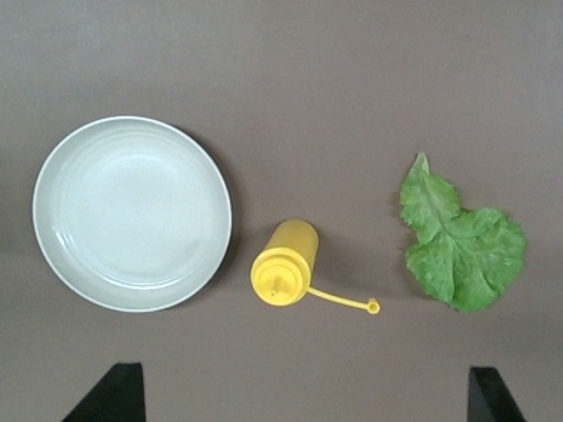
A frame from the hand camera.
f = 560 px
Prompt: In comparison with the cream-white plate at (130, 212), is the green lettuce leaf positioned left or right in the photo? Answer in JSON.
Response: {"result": "right"}

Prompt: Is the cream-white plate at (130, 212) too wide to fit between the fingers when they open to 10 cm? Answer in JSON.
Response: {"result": true}

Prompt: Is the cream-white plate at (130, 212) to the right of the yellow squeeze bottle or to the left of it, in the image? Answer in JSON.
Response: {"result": "left"}

